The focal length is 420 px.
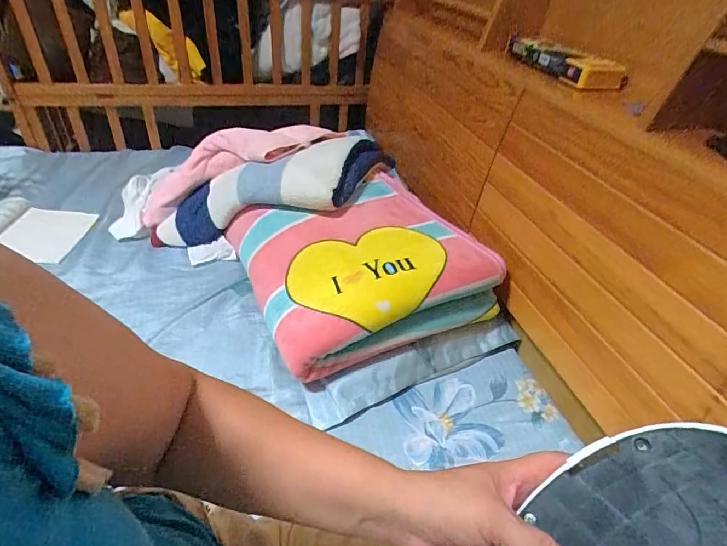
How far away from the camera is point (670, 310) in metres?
0.53

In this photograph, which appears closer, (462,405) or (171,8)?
(462,405)

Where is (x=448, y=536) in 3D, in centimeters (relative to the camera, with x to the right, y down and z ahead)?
(5.2, 16.1, 25.7)

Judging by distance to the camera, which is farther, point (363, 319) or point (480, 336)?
point (480, 336)

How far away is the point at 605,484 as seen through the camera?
0.839 ft

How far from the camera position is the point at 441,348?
738mm

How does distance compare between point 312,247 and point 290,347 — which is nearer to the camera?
point 290,347

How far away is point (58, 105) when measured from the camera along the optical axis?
1262mm

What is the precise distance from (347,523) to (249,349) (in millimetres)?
512

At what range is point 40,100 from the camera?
1272 mm

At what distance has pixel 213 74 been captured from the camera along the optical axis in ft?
4.09

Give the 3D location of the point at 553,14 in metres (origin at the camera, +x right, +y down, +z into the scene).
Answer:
(0.419, -0.570, 0.933)

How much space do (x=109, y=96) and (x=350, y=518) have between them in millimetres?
1369

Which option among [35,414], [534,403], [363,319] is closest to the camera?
[35,414]

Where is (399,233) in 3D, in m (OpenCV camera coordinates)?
(0.069, -0.074, 0.797)

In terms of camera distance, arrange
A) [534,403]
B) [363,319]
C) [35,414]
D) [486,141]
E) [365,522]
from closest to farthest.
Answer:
[35,414] → [365,522] → [363,319] → [534,403] → [486,141]

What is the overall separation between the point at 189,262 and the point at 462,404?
2.116ft

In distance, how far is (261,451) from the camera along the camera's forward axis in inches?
11.83

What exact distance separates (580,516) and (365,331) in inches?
16.58

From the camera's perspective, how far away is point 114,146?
1.31 meters

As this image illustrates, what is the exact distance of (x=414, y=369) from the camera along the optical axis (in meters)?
0.72

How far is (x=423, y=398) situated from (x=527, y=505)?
442 millimetres

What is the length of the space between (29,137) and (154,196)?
49.8cm
